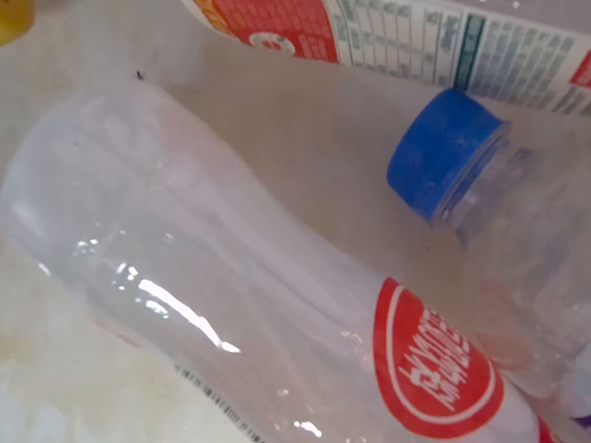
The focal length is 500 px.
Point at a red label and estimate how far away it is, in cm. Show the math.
Location: (438, 381)
Edge pixels: (374, 330), (484, 424)
Apparent span = sqrt((484 - 374)**2 + (424 - 330)**2) = 145 px
Physical span ~ 3.1 cm
Distance = focal length * physical span / apparent span = 500 * 3.1 / 145 = 10.7 cm
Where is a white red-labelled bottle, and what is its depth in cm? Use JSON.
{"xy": [142, 214], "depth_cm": 10.6}
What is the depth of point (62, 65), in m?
0.172
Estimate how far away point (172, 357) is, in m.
0.114
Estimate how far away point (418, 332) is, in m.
0.112
